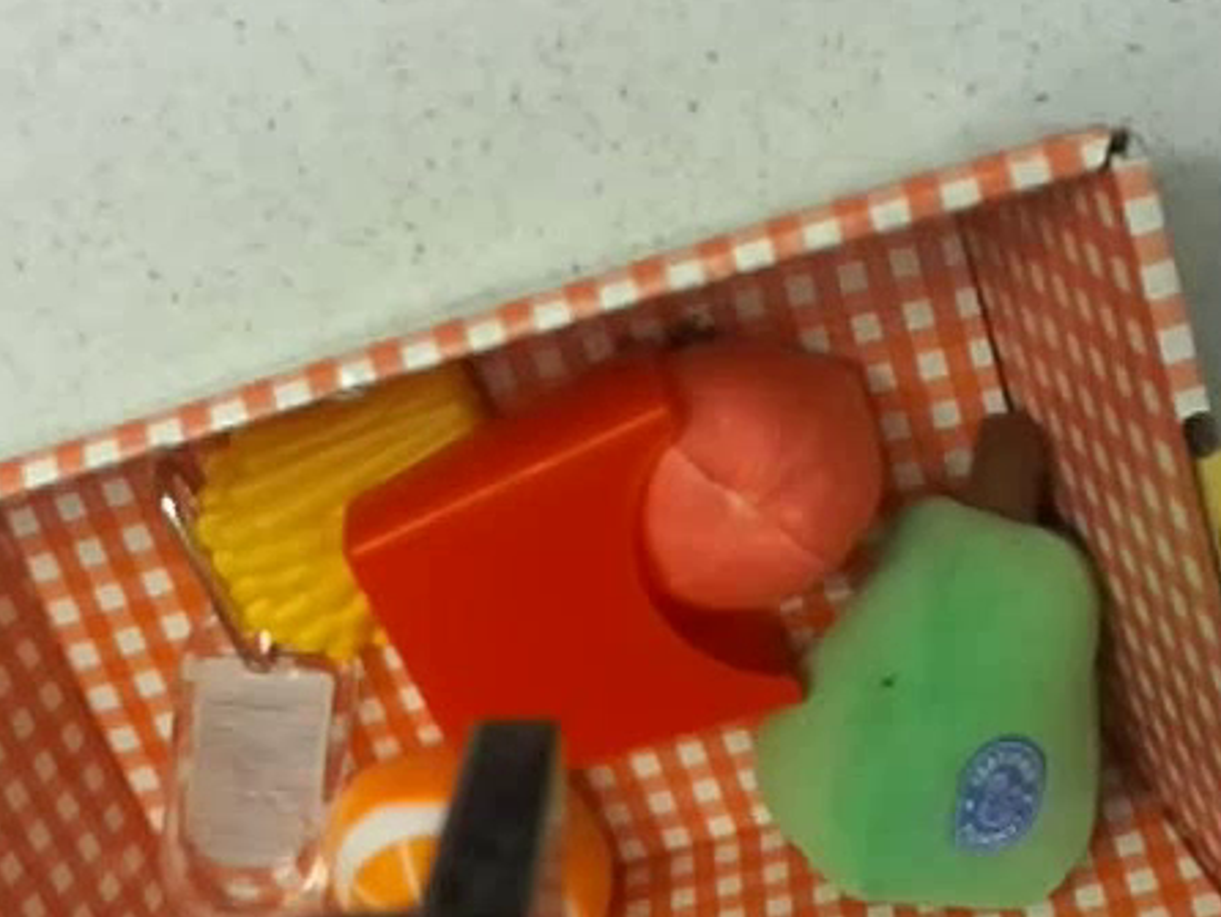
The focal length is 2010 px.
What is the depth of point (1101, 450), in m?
0.357
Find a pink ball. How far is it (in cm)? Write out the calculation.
Position in the image: (762, 472)
Opposite edges: (740, 614), (796, 346)
Apparent size = sqrt((796 - 740)**2 + (614 - 346)**2) = 274 px
Actual size ~ 5.2 cm
Depth = focal length * actual size / apparent size = 2010 * 5.2 / 274 = 38.1 cm
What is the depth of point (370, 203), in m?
0.402
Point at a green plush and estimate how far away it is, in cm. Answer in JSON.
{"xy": [940, 713], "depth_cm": 38.2}
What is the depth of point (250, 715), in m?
0.434
